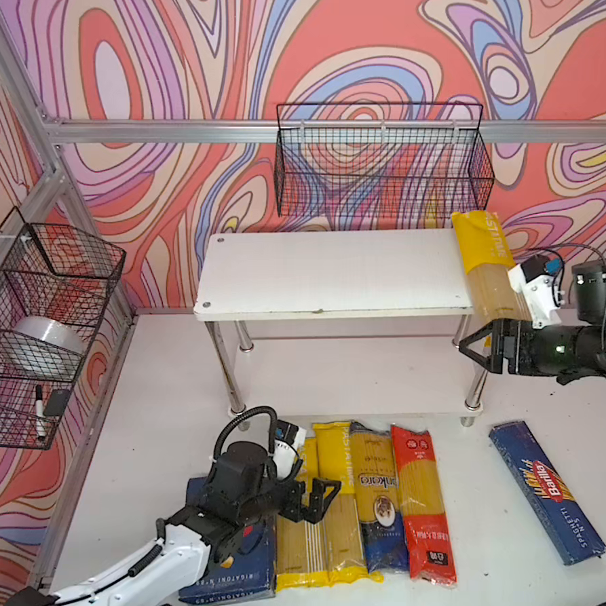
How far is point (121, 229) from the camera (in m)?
1.084
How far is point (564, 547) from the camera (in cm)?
83.8
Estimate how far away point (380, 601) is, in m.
0.817
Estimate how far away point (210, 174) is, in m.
1.008
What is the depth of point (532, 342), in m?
0.594
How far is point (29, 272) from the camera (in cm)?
76.1
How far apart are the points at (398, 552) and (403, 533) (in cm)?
3.4
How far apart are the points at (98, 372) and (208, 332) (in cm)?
50.2
